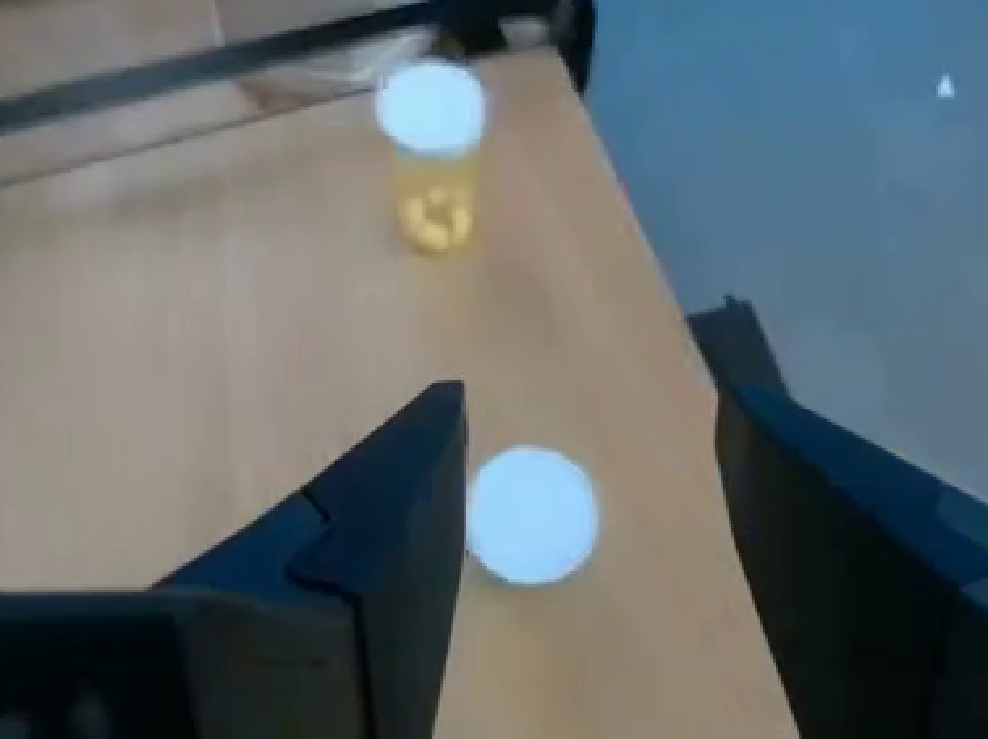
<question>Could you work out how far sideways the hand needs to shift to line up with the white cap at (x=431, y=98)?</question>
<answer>About 3.4cm left, I think.</answer>
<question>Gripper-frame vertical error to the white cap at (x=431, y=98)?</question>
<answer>It's 2.2cm up.</answer>
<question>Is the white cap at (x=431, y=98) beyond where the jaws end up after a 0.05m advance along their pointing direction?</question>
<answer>yes</answer>
